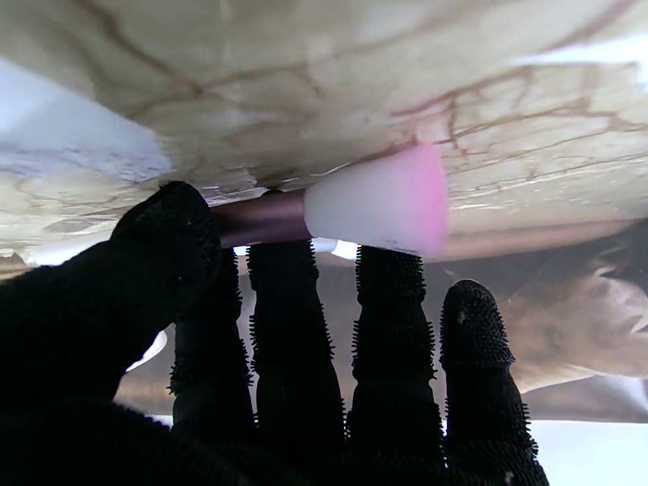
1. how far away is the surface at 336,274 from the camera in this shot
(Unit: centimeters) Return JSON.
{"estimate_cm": 48.8}
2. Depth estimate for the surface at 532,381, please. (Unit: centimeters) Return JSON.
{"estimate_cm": 41.1}
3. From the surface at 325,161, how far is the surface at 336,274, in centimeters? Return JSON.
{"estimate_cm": 40.9}
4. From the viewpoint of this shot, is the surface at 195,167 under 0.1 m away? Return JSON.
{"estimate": true}
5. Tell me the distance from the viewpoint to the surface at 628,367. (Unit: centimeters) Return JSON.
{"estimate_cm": 39.3}
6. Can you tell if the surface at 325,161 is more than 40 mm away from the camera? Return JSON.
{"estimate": true}
